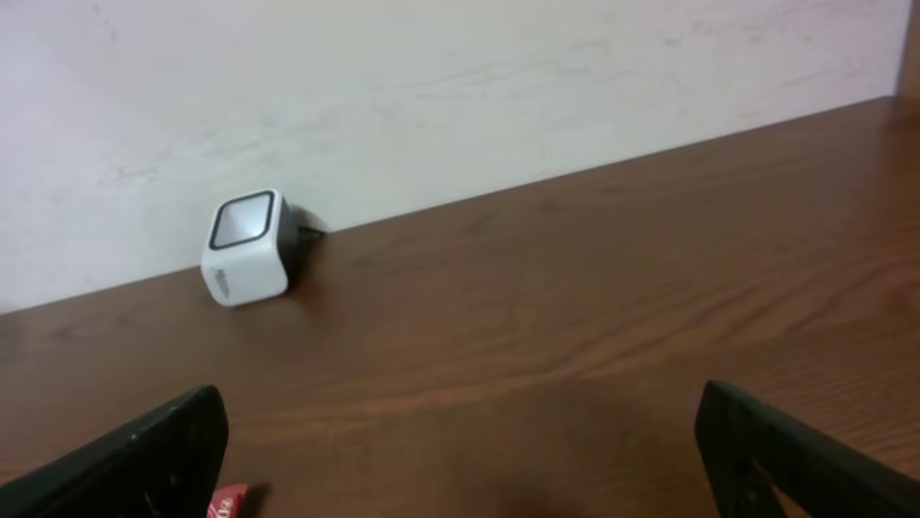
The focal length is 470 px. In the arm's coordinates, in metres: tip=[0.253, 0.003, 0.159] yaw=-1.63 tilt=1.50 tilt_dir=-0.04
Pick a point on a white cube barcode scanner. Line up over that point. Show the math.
White cube barcode scanner: pixel (250, 258)
Spot straight below the gripper: below the picture
Offset right in the picture ≈ -0.245 m
Offset up in the picture ≈ 0.353 m
Picture right, in the arm's axes = (cos(yaw), sin(yaw)) = (cos(-1.63), sin(-1.63)) = (-0.059, -0.998)
Picture up, in the arm's axes = (-sin(yaw), cos(yaw)) = (0.998, -0.059)
Move = offset right × picture right + offset up × picture up = -0.245 × (-0.059, -0.998) + 0.353 × (0.998, -0.059) = (0.367, 0.224) m
New position = tip + move = (0.253, 0.003) + (0.367, 0.224) = (0.620, 0.227) m
Distance to move = √(0.367² + 0.224²) = 0.430 m
Lined up before moving (within 0.02 m)? 0.430 ≥ 0.02, so no
